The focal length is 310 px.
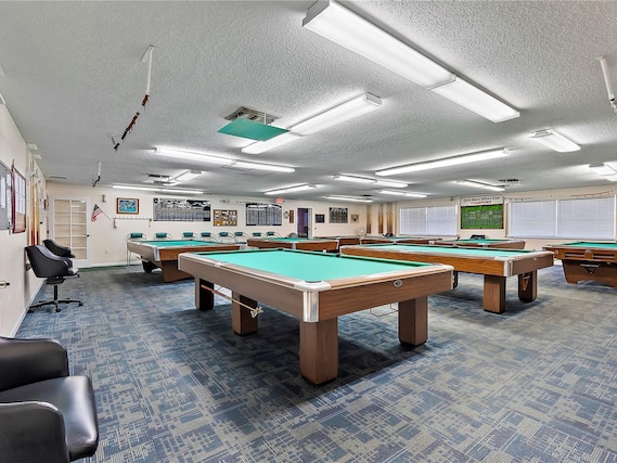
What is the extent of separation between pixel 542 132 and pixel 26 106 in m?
5.62

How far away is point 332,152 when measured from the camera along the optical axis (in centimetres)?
491

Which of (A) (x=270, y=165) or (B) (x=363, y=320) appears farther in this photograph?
(A) (x=270, y=165)

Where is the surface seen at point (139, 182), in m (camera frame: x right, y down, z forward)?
(-4.44, -1.29, 8.30)

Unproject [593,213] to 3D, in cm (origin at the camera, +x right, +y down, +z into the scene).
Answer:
(820, -53, 855)

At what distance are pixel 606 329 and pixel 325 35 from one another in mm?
4250

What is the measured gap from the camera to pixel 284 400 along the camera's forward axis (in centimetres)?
208

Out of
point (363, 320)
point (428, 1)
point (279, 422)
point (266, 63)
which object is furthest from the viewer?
point (363, 320)

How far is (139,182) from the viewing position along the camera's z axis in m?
8.30

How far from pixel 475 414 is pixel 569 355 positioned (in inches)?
61.1

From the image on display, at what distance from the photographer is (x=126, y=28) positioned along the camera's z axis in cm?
189

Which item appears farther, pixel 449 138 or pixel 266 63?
pixel 449 138

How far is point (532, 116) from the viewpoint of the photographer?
3.16 m

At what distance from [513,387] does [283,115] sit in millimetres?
3141

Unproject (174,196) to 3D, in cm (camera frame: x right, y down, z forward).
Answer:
(-456, -118, 1069)

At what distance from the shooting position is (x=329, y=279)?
7.41ft

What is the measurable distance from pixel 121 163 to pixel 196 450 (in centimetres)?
559

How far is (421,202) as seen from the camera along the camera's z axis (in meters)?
12.7

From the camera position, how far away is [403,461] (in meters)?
1.52

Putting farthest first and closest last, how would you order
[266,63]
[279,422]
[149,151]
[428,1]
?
1. [149,151]
2. [266,63]
3. [279,422]
4. [428,1]

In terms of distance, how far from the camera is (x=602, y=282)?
5870 millimetres

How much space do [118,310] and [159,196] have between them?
6765 millimetres

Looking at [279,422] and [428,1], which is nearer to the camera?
[428,1]
